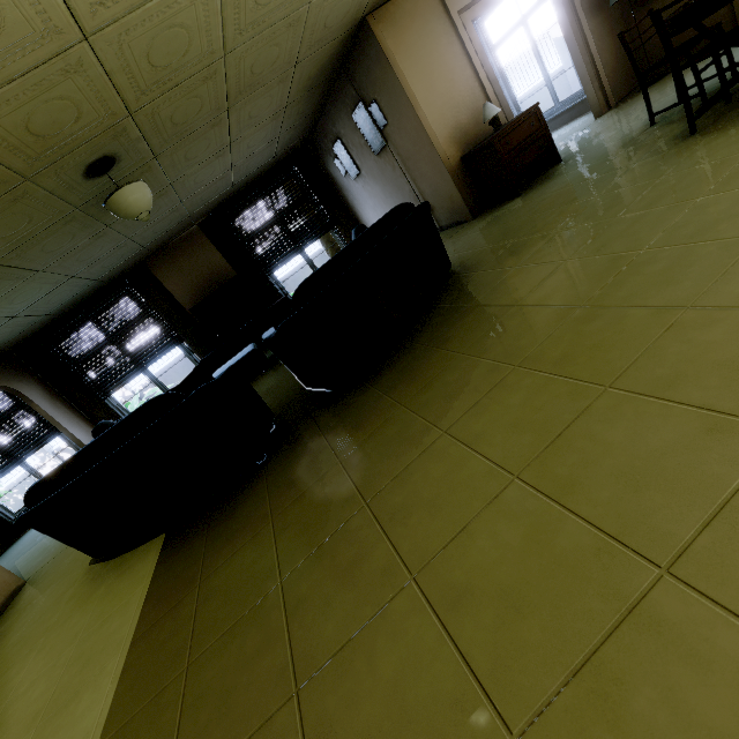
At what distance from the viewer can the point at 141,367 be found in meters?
7.80

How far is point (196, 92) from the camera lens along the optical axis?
141 inches

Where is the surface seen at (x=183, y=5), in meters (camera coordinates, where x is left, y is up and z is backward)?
(1.29, 2.52, -2.55)

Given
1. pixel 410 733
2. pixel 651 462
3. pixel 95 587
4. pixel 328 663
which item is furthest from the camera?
pixel 95 587

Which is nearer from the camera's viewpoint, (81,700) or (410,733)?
(410,733)

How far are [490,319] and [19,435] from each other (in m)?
9.28

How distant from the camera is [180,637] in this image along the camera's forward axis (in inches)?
69.0

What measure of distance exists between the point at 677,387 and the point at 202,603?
2.27 meters

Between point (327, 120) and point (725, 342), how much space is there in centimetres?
746

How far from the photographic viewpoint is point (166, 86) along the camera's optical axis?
3195mm

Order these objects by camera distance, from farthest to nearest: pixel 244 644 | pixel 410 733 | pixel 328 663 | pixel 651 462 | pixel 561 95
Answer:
pixel 561 95 → pixel 244 644 → pixel 328 663 → pixel 651 462 → pixel 410 733

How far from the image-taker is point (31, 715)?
2.00 meters

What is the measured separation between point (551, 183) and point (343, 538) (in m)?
4.67

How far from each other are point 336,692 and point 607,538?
0.90 metres

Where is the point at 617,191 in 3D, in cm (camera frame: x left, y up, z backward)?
(-197, 142, -293)

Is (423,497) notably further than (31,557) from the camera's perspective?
No

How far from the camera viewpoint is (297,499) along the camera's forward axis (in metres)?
2.12

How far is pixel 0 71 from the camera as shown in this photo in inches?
83.0

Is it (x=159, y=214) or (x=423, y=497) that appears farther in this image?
(x=159, y=214)

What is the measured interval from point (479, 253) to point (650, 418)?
9.88 ft

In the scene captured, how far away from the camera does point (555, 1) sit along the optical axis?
17.5 ft

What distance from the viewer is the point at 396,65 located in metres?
4.71

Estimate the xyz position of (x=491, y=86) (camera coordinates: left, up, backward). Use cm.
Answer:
(-171, 397, -517)
